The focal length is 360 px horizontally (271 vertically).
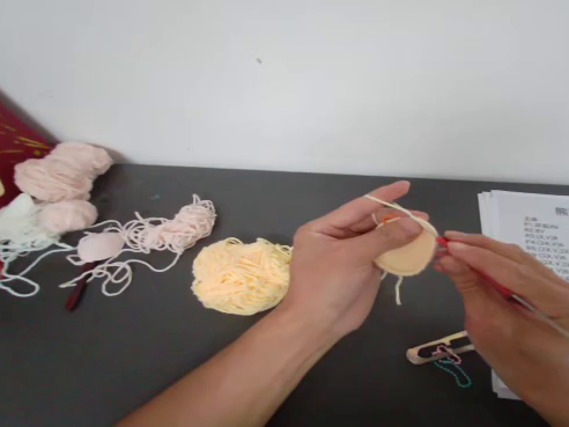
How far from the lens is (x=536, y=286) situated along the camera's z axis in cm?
17.6

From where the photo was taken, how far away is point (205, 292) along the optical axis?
35.1 cm

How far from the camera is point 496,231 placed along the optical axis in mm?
378

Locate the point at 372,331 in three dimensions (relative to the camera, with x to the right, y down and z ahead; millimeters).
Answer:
(92, 165, 356)

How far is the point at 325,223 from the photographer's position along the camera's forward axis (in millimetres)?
257

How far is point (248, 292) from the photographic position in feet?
1.109

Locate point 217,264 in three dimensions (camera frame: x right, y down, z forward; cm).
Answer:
(-6.1, 6.5, 36.1)

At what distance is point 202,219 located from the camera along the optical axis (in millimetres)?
440

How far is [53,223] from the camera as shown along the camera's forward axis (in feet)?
1.522

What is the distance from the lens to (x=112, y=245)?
18.33 inches

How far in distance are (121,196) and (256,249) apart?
0.297 m

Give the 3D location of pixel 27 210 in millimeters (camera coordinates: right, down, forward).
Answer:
(-299, -3, 506)

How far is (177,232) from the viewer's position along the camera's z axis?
1.410 feet
